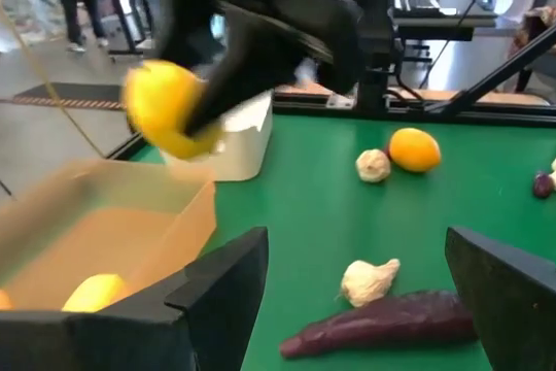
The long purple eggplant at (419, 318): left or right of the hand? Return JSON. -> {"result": "right"}
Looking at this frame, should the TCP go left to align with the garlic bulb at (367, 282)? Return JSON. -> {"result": false}
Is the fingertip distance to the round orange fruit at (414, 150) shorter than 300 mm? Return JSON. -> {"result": false}
